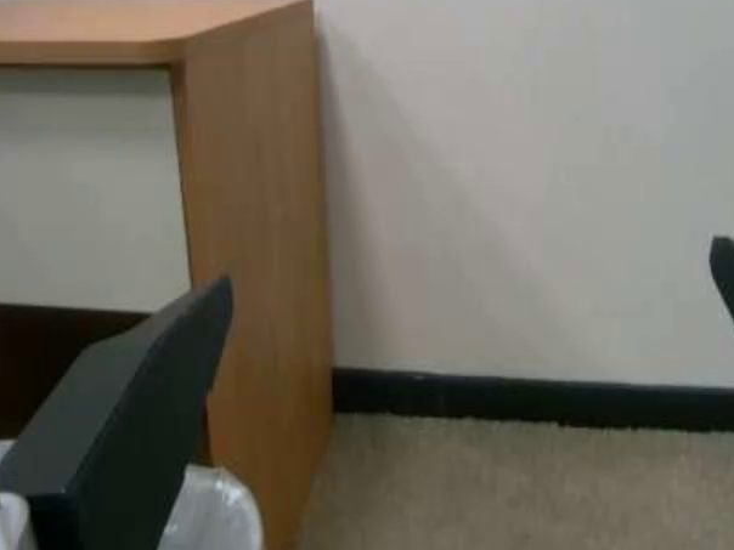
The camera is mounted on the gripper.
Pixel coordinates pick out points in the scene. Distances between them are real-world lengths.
Give an estimate of the distance between the spot at x=377, y=357 and the spot at x=24, y=334. -> 17.8in
Depth reading at the spot at x=429, y=334? -> 32.0in
Taking the spot at x=603, y=4 as the reference, how far behind it is the spot at x=450, y=424 in depth? -> 7.2in
So which is further, the spot at x=377, y=357 or the spot at x=537, y=105? -> The spot at x=377, y=357
What's the z-distance of the spot at x=35, y=334 from the camera? -> 32.0in
Report the depth value at the spot at x=24, y=334. -> 31.4in
